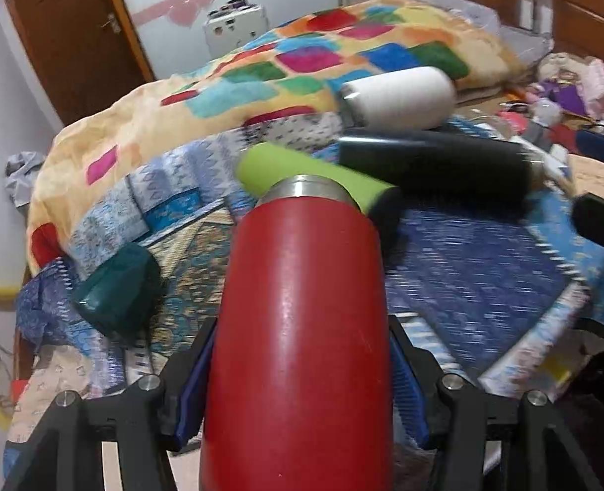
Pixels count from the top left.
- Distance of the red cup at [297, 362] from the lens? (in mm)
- Looks like 75 millimeters.
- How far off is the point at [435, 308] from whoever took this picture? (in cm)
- Approximately 21.0 centimeters.
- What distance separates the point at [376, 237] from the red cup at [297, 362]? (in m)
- About 0.059 meters.
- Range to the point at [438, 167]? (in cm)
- The camera is 24.4 centimeters from the point at [438, 167].
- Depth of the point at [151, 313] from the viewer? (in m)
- Maybe 0.269 meters.
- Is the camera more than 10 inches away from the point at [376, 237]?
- No.
